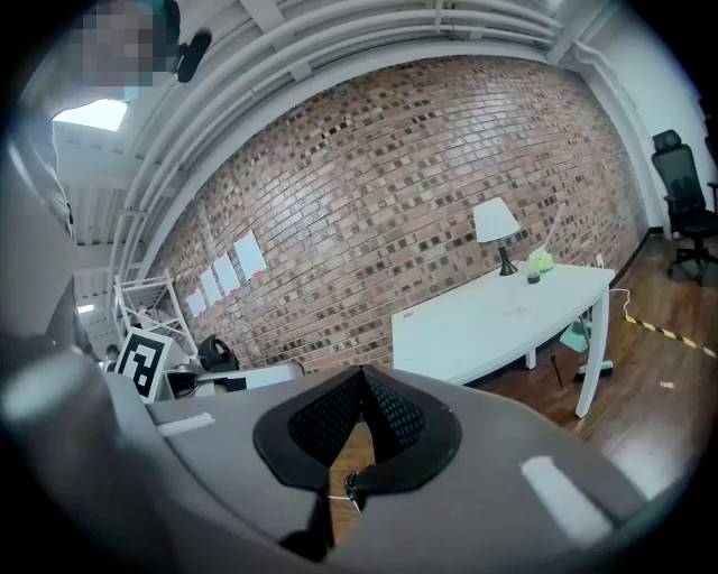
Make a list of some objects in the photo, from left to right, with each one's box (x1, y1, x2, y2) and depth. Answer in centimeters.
white paper sheet: [200, 268, 222, 306], 116.3 cm
white paper sheet: [213, 253, 240, 296], 111.7 cm
white paper sheet: [234, 230, 267, 280], 106.1 cm
white table lamp: [473, 197, 521, 276], 60.7 cm

